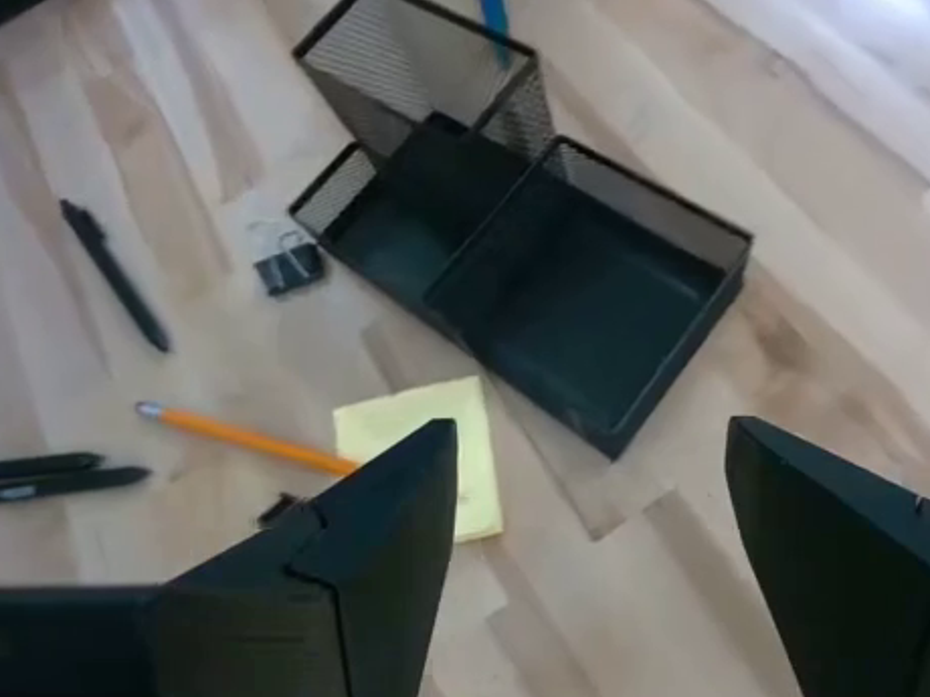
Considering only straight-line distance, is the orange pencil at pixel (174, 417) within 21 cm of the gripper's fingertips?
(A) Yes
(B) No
(B) No
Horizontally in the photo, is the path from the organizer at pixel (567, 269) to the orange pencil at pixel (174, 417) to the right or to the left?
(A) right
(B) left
(B) left
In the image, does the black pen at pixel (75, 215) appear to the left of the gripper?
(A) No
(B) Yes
(B) Yes
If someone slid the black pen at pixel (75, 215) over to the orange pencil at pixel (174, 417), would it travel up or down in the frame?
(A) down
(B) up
(A) down
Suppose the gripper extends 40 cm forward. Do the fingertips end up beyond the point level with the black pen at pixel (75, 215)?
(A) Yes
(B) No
(A) Yes
